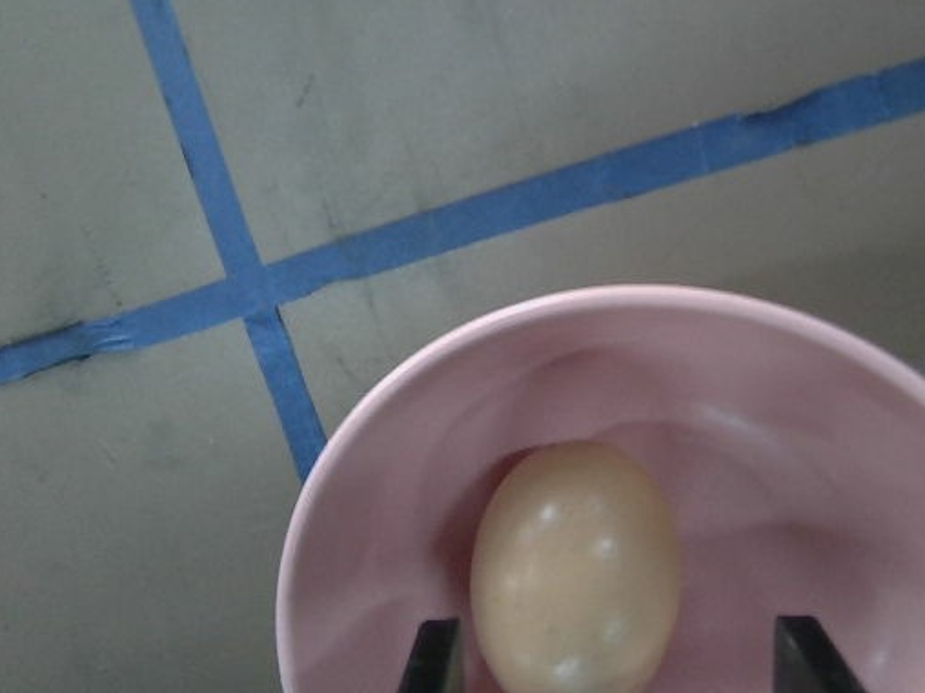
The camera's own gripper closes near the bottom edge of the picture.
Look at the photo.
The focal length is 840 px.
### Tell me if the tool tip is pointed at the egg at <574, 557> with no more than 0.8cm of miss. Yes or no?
No.

